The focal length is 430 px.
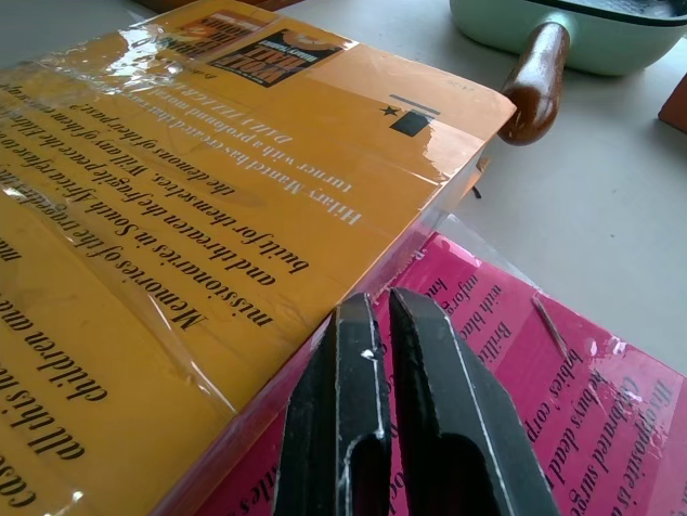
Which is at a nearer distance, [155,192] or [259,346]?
[259,346]

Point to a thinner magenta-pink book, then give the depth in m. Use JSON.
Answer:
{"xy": [561, 410], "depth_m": 0.108}

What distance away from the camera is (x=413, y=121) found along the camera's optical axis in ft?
0.443

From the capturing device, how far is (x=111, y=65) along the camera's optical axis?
151 millimetres

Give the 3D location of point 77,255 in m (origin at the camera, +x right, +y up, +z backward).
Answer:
(-0.059, 0.001, -0.093)

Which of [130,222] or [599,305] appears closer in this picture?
[130,222]

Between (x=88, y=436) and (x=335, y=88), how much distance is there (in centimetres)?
12.4

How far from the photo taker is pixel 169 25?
0.583 ft

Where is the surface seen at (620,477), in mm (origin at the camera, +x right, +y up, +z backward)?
(65, -51, -100)

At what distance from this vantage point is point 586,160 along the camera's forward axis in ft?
0.710

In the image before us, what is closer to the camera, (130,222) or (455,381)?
(455,381)

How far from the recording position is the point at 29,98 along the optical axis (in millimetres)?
134

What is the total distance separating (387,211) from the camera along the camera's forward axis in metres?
0.109

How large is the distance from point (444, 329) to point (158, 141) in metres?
0.096

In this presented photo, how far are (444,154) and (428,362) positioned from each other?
0.076 metres

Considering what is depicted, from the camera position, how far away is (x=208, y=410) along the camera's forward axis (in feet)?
0.238

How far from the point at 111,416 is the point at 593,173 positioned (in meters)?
0.224

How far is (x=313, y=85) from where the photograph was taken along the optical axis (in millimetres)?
148
